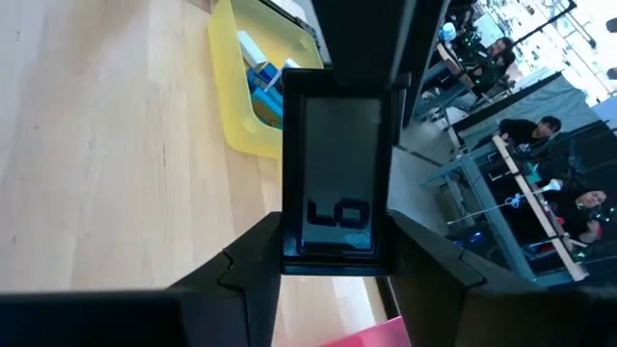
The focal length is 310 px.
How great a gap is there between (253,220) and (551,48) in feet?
14.723

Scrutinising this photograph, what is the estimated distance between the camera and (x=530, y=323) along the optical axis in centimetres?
4.5

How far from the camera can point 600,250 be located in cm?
248.3

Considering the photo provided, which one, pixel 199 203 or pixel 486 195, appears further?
pixel 486 195

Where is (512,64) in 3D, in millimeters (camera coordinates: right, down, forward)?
(2451, -1303, 3713)

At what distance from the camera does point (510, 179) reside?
2653mm

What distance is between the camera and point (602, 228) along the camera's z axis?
2.544 metres

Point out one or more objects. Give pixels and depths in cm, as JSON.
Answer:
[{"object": "dark flat block", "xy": [335, 183], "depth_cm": 9.5}]

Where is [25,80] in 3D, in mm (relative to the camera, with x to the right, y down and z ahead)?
(-237, -78, 261)

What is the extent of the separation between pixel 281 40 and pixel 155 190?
0.391 m

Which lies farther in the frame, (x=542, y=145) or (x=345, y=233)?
(x=542, y=145)

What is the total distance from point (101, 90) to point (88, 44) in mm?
56

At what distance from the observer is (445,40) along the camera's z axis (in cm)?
307.0

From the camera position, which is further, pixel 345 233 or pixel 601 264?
pixel 601 264

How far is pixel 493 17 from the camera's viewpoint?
3686 millimetres

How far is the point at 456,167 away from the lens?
9.822 ft

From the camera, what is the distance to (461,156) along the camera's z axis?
9.707 ft

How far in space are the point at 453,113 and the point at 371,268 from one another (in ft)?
15.006
